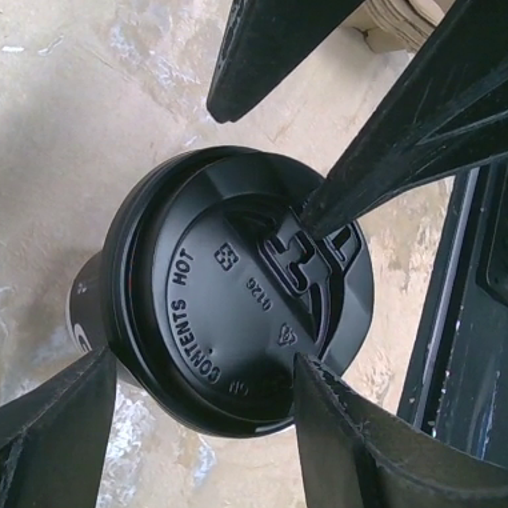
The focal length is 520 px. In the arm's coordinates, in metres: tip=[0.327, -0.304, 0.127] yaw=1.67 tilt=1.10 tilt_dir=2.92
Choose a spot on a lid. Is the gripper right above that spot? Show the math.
Lid: at (230, 291)
Where the gripper would land: (202, 362)
Offset right in the image ≈ 0.004 m
Offset up in the image ≈ 0.020 m
Image right, in the arm's axes = (cos(yaw), sin(yaw)) = (cos(1.67), sin(1.67)) = (-0.099, 0.995)
Image up, in the arm's axes = (-sin(yaw), cos(yaw)) = (-0.995, -0.099)
Move = offset right × image right + offset up × image up = 0.004 × (-0.099, 0.995) + 0.020 × (-0.995, -0.099) = (-0.020, 0.002) m
New position = tip + move = (0.327, -0.304) + (-0.020, 0.002) = (0.307, -0.302) m
Distance to move = √((-0.020)² + 0.002²) = 0.02010 m
Lined up (within 0.02 m)? 0.02010 ≥ 0.02, so no
